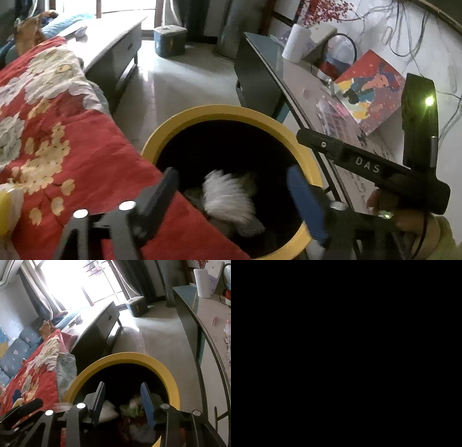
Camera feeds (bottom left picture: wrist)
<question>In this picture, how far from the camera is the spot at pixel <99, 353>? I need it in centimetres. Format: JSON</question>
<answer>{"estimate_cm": 99.4}</answer>
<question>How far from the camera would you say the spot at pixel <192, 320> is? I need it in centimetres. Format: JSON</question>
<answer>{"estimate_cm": 43.9}</answer>
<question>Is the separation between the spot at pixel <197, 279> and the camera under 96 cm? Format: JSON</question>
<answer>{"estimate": true}</answer>
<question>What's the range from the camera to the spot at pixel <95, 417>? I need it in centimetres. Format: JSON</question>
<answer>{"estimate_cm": 7.0}</answer>
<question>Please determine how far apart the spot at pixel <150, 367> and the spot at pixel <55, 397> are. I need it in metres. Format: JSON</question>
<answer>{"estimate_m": 0.220}</answer>
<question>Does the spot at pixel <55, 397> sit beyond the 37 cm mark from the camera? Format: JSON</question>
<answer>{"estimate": false}</answer>
